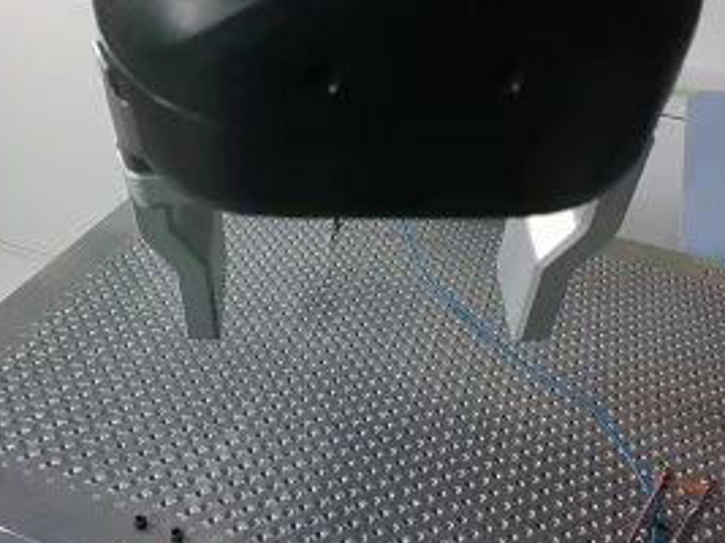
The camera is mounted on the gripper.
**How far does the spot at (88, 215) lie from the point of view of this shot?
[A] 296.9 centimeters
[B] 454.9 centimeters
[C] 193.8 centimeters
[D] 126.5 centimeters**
C

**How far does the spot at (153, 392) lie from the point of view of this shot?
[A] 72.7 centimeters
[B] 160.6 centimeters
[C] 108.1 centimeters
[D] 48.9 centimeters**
A

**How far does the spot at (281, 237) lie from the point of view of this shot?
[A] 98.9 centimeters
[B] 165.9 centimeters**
A

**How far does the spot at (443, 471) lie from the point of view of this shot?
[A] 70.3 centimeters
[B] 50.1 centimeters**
A

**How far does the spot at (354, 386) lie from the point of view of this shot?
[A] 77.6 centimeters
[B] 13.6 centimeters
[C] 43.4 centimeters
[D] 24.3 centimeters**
A

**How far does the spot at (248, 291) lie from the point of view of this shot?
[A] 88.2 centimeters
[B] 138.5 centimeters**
A

